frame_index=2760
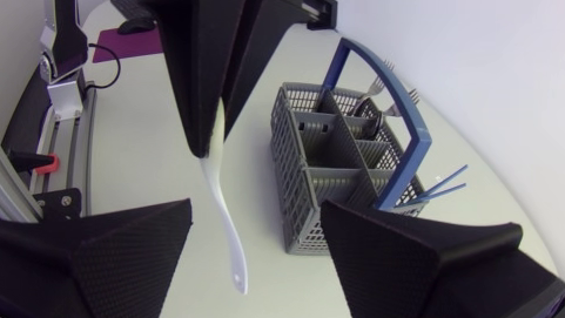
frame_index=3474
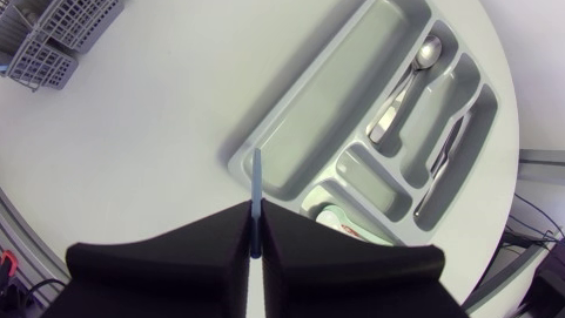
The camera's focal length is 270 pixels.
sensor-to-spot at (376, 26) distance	34 cm
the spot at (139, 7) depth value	27 cm
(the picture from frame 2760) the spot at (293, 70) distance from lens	67 cm
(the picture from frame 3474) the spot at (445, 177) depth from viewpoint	37 cm
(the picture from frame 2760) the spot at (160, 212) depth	8 cm
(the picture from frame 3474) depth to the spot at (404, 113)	34 cm
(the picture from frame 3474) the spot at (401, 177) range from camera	31 cm
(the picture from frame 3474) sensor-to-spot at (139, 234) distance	30 cm
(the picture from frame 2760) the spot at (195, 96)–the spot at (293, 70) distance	61 cm
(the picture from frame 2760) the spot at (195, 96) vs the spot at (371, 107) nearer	The spot at (195, 96)
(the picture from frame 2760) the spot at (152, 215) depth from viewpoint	8 cm
